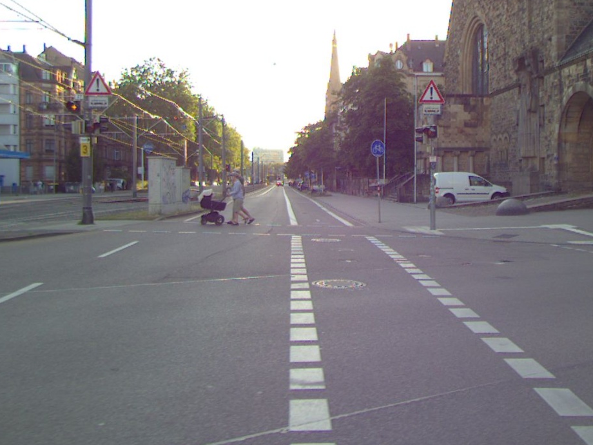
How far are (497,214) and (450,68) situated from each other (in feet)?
99.6

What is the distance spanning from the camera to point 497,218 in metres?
20.8

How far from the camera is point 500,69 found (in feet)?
126

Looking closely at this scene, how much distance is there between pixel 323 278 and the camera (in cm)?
907

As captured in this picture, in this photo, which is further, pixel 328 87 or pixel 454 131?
pixel 328 87

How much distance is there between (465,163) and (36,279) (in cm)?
3638

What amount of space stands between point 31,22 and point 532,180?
25139 millimetres

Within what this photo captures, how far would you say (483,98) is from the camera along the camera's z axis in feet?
135

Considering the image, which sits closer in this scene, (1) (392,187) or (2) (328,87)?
(1) (392,187)

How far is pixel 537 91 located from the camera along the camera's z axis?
32.7 meters

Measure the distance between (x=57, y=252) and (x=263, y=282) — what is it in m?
5.12

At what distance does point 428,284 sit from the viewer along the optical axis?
8464 mm

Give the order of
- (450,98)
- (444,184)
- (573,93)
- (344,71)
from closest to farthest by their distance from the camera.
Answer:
(573,93), (444,184), (450,98), (344,71)

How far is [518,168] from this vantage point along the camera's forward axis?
34.4m

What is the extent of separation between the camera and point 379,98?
178 ft

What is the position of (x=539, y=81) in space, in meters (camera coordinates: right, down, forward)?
(12.96, -7.20, 32.59)

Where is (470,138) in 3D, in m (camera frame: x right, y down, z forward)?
(11.62, -5.38, 41.34)

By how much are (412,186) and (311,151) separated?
25.1 metres

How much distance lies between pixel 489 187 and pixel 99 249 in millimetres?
26198

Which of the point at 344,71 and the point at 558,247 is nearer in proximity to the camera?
the point at 558,247

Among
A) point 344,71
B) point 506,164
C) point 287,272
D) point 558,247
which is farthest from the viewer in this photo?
point 344,71

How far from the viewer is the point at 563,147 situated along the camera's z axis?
31120mm

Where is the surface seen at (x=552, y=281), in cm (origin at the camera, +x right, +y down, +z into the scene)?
(356, 78, 865)
